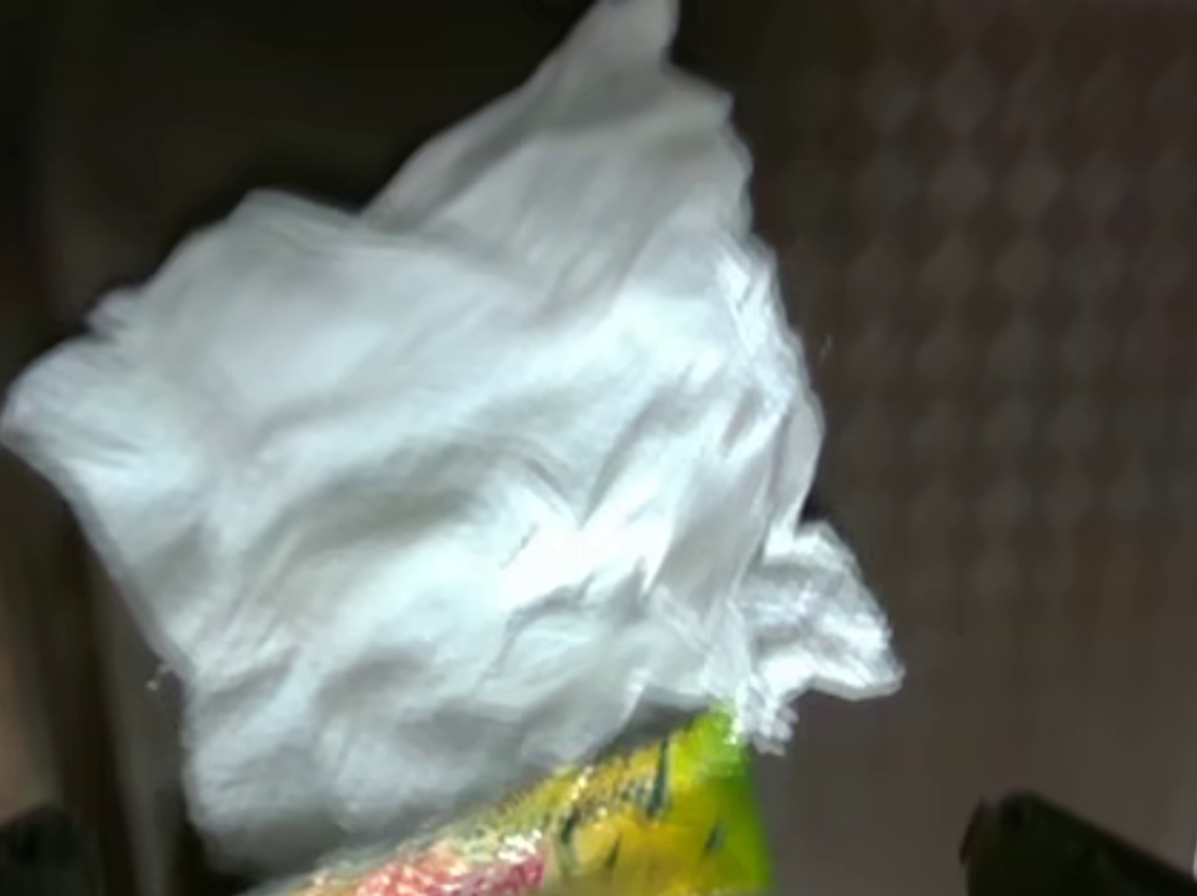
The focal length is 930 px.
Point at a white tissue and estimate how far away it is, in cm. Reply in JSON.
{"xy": [422, 442], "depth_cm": 17.4}
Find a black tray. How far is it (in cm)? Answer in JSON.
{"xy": [1089, 187], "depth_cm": 20.3}
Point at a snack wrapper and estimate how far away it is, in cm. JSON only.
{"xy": [619, 848], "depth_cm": 19.8}
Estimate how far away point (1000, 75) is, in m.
0.193
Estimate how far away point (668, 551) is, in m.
0.189
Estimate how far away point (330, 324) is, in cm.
16.4
